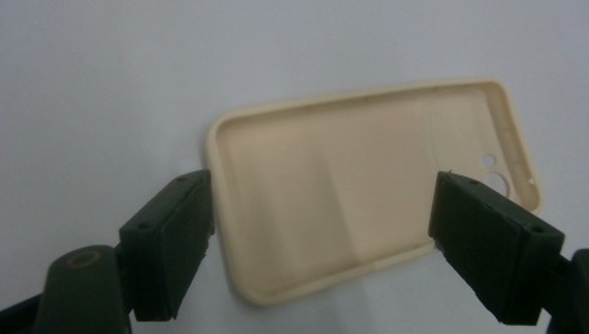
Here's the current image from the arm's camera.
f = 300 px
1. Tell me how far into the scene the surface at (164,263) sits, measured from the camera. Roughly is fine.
7 cm
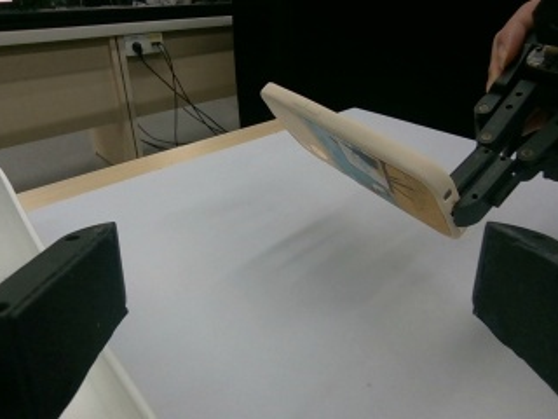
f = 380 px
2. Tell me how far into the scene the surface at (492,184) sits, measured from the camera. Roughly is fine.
21 cm
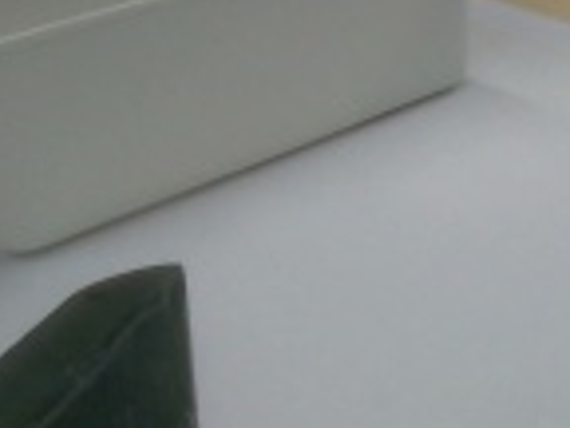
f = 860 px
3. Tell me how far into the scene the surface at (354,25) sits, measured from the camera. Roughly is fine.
43 cm
